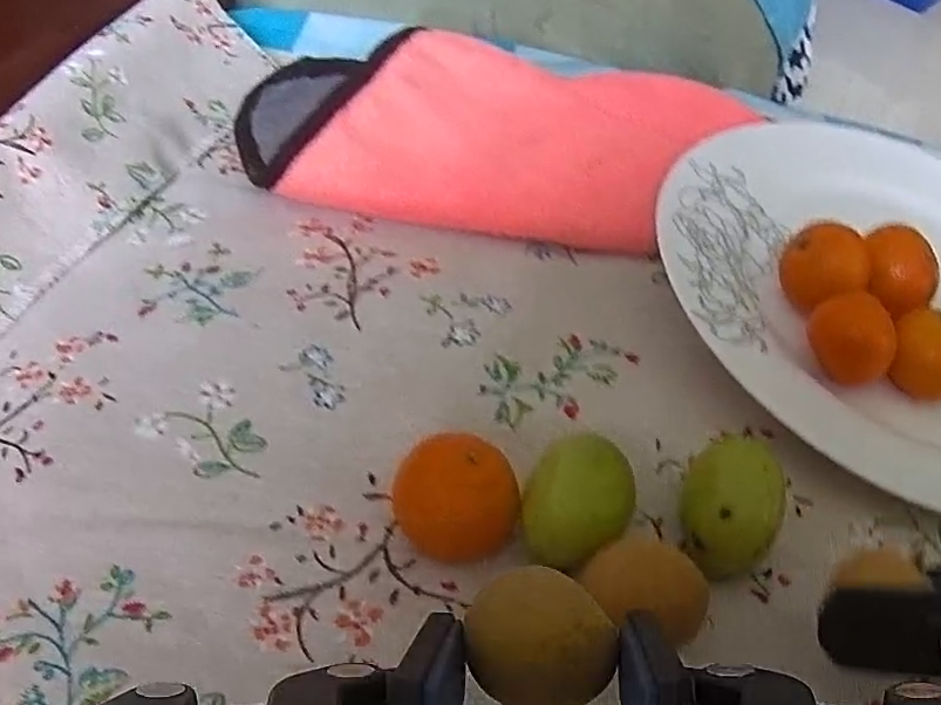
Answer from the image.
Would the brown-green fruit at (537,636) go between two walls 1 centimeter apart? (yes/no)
No.
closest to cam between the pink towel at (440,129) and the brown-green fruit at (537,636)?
The brown-green fruit.
